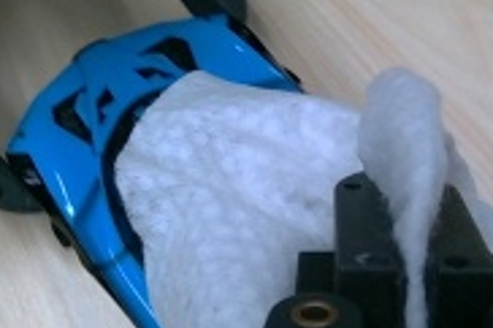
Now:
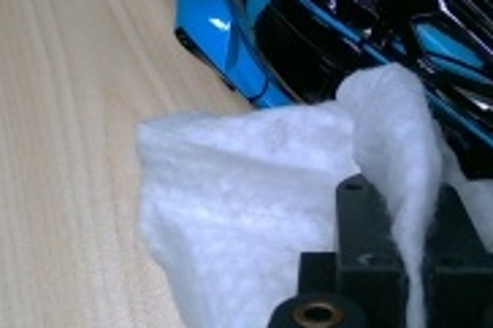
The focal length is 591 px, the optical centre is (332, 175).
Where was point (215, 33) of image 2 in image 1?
moved
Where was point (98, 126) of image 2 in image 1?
out of view
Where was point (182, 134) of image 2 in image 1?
moved
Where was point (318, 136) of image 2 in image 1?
moved
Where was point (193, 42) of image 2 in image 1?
moved
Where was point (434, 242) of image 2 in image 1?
on the gripper
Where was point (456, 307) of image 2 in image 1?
on the gripper
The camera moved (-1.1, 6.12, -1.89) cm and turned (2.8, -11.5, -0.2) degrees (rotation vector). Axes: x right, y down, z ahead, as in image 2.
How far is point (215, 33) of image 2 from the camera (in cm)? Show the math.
Same point in image 1: it moved, so can't triangulate
Depth by eye ≈ 15.9 cm
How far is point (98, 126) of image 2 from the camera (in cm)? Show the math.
Same point in image 1: out of view, so can't triangulate
Depth by eye ≈ 17.5 cm
